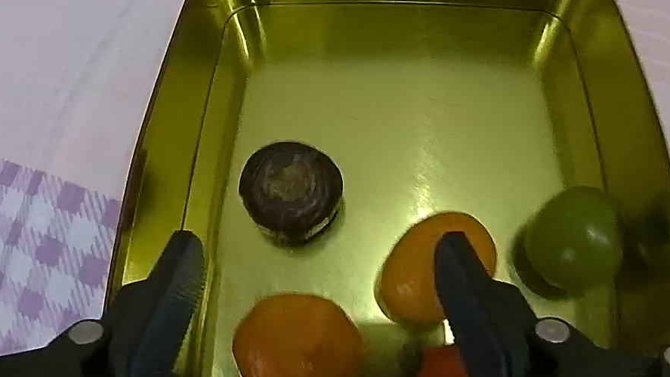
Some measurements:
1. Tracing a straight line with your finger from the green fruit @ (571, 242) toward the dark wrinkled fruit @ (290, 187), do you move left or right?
Left
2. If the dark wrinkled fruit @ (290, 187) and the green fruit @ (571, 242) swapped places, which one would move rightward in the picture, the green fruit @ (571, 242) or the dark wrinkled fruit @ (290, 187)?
The dark wrinkled fruit
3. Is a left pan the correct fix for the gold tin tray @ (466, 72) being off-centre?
No
